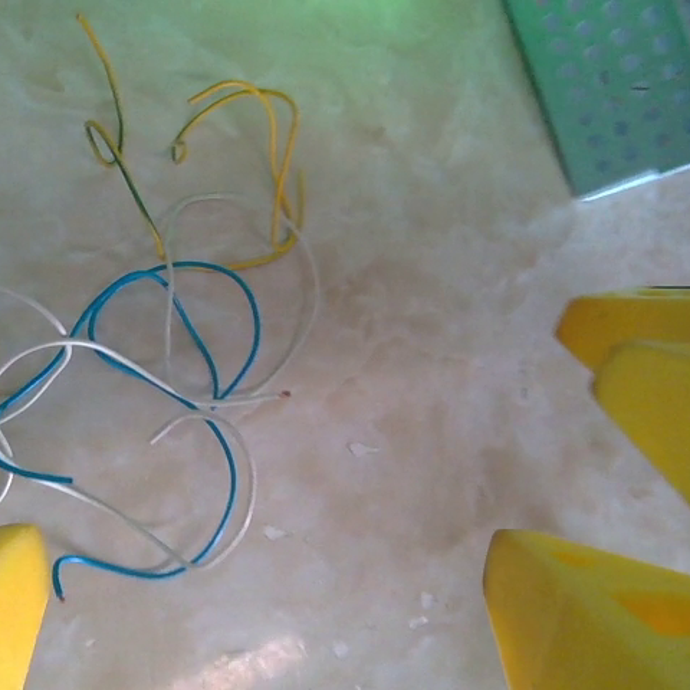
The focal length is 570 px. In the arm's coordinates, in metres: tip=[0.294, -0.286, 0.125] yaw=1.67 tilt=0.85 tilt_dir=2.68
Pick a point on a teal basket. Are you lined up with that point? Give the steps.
Teal basket: at (631, 75)
Spot straight below the gripper: (94, 520)
Gap right in the picture ≈ 0.250 m
Gap up in the picture ≈ 0.227 m
Picture right, in the arm's axes = (cos(yaw), sin(yaw)) = (cos(1.67), sin(1.67)) = (-0.099, 0.995)
Picture up, in the arm's axes = (-sin(yaw), cos(yaw)) = (-0.995, -0.099)
Move = gap right · picture right + gap up · picture up = 0.250 · (-0.099, 0.995) + 0.227 · (-0.995, -0.099) = (-0.251, 0.226) m
Target = tip + move = (0.294, -0.286) + (-0.251, 0.226) = (0.043, -0.060) m
Length of the move = √((-0.251)² + 0.226²) = 0.338 m
Lined up (within 0.02 m)? 0.338 ≥ 0.02, so no
